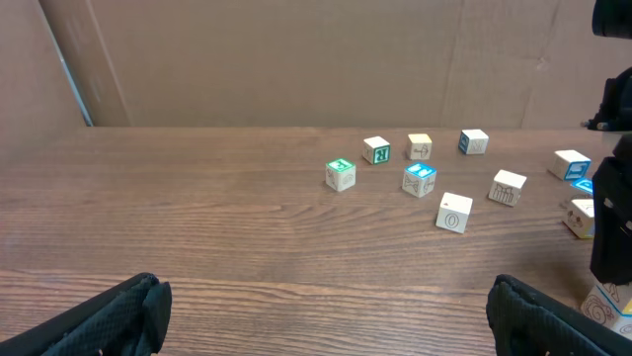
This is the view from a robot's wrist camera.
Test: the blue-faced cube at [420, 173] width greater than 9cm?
no
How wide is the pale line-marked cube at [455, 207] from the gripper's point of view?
3.0cm
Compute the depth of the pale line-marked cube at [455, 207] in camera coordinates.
34.5cm
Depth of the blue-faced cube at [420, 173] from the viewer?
40.3cm
